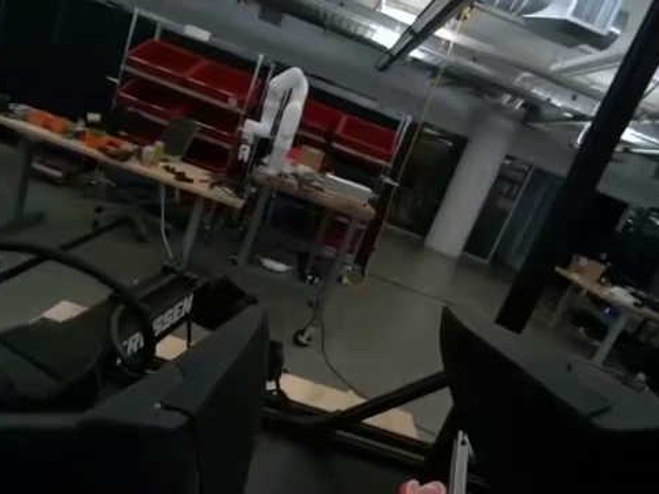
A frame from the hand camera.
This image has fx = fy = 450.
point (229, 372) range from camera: 7 cm
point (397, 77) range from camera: 530 cm
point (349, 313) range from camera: 386 cm
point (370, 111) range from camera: 489 cm
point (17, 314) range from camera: 222 cm
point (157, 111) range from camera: 354 cm
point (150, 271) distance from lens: 321 cm
